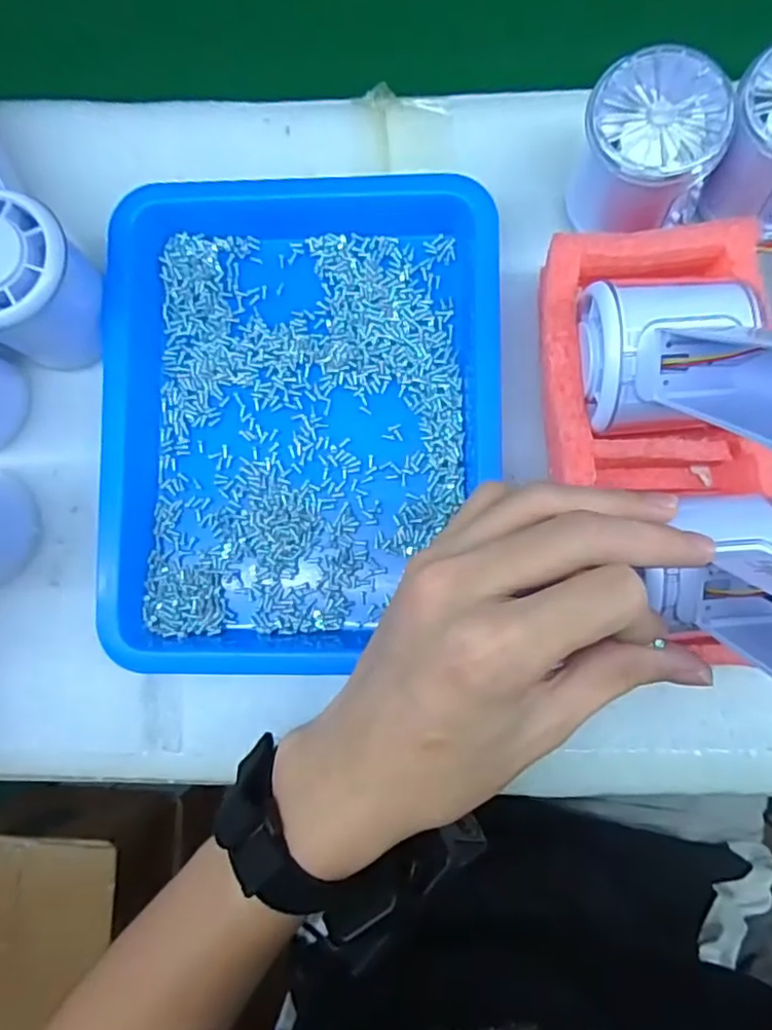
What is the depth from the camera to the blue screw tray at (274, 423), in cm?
28.9
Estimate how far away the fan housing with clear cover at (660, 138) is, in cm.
27.1
